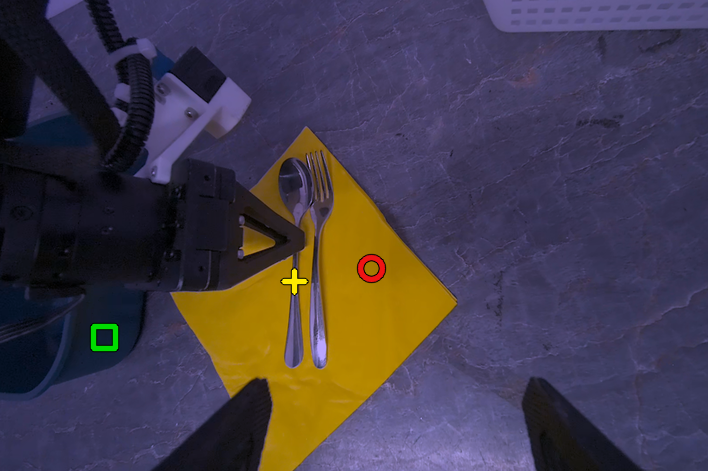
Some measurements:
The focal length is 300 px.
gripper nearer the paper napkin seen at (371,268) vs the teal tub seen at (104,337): The paper napkin
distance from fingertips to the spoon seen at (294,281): 183 millimeters
